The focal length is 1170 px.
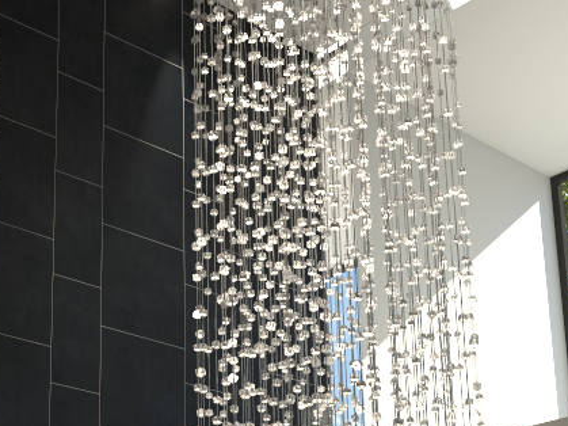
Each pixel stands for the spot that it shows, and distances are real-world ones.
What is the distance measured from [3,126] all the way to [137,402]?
1.50 meters

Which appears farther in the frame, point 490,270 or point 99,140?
point 490,270

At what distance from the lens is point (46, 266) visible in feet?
18.6

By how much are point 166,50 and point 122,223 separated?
1177 millimetres

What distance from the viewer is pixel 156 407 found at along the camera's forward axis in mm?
5854

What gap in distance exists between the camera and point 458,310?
8.07 metres

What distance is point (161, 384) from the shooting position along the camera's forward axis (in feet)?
19.5

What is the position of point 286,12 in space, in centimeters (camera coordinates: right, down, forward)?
(0, -94, 602)

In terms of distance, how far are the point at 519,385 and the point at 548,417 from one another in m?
0.36

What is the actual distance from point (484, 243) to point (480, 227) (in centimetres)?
12

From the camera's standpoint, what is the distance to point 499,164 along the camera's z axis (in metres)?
9.04

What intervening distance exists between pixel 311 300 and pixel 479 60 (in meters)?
2.65

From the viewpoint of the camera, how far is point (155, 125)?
655 cm

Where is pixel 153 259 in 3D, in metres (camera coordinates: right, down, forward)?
(-0.68, 0.24, 6.20)

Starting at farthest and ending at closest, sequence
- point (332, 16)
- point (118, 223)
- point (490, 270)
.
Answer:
point (490, 270)
point (332, 16)
point (118, 223)

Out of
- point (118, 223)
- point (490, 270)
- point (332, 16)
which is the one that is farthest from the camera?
point (490, 270)

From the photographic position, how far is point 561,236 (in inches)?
364

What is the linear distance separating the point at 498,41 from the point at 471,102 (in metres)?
0.71

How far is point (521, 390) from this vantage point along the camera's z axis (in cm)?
830

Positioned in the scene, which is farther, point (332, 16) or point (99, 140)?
point (332, 16)

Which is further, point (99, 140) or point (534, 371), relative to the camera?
point (534, 371)

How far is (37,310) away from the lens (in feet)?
18.1

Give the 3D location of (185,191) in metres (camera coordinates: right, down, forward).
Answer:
(-0.55, -0.11, 6.54)
